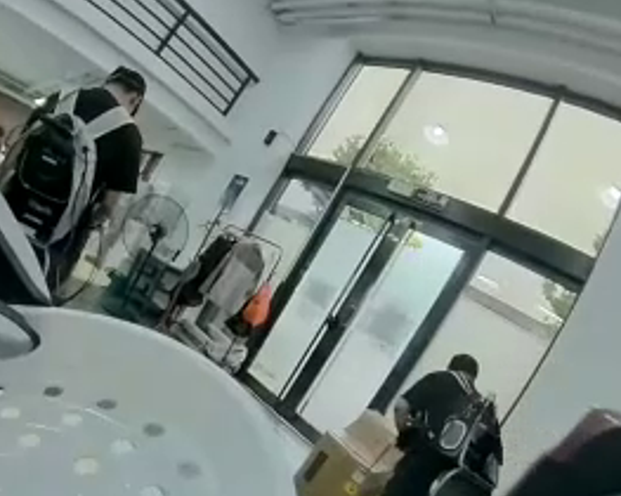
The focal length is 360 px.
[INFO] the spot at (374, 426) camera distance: 2.5 meters
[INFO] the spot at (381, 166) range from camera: 4.1 meters
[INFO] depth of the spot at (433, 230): 3.5 meters
